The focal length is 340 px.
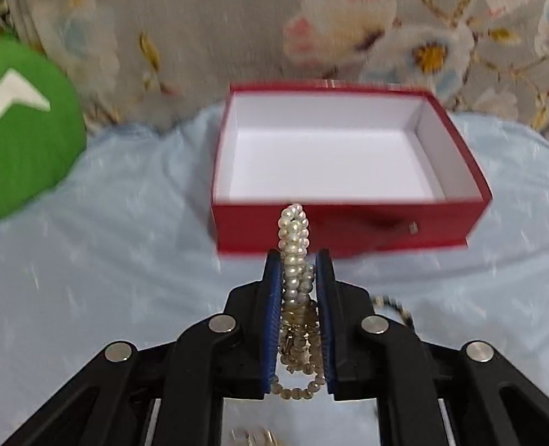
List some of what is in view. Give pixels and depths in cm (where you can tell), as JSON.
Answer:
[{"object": "open red box", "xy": [349, 223], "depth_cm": 36.4}, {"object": "white pearl bracelet", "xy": [294, 248]}]

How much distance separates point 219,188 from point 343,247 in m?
0.158

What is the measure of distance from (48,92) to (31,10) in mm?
149

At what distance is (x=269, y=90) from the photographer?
0.496 m

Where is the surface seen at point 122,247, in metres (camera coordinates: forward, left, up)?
(0.399, 0.190, -0.036)

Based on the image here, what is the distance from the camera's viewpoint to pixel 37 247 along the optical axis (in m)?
0.387

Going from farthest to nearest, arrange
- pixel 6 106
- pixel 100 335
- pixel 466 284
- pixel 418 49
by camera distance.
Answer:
1. pixel 418 49
2. pixel 6 106
3. pixel 466 284
4. pixel 100 335

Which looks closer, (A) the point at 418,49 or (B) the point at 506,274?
(B) the point at 506,274

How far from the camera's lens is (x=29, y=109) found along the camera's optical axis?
427 mm

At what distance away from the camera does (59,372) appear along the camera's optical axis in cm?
27.3

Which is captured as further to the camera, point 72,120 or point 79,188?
point 72,120

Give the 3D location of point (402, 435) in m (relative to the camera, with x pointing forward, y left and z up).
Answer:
(0.046, -0.020, -0.036)

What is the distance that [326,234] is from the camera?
1.240 ft

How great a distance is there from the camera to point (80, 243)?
39.7 centimetres

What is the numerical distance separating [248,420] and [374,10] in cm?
54.7

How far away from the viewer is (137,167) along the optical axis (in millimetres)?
479

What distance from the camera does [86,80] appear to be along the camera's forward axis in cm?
49.8

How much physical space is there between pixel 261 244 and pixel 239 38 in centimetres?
31.5
